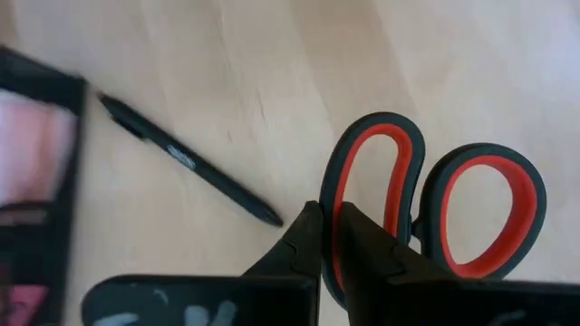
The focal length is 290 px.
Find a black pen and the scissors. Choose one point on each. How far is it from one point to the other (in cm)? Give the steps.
Black pen: pixel (125, 116), depth ~ 17.3 cm
Scissors: pixel (500, 258), depth ~ 9.9 cm
Offset across the image ~ 18.1 cm
Depth offset = 17.3 - 9.9 = 7.4 cm
Straight-line distance = sqrt(offset across the image**2 + depth offset**2) = sqrt(18.1**2 + 7.4**2) = 19.6 cm
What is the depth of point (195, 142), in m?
0.17
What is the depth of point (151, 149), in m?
0.18
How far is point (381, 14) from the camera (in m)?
0.17
